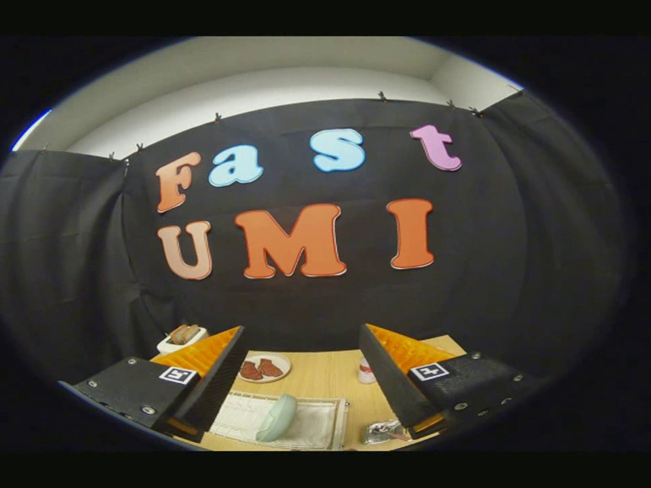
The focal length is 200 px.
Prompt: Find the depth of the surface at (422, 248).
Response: ~0.665 meters

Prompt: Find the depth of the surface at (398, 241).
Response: ~0.660 meters

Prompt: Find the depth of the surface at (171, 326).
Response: ~0.635 meters

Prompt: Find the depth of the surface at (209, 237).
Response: ~0.648 meters

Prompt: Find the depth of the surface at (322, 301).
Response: ~0.663 meters

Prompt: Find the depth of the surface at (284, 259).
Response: ~0.654 meters

